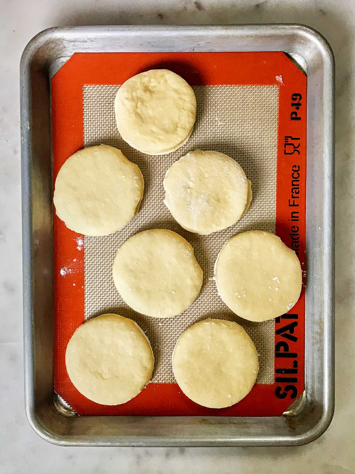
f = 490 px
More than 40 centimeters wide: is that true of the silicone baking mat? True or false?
False
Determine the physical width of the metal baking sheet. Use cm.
24.3 centimeters
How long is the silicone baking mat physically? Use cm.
29.4 centimeters
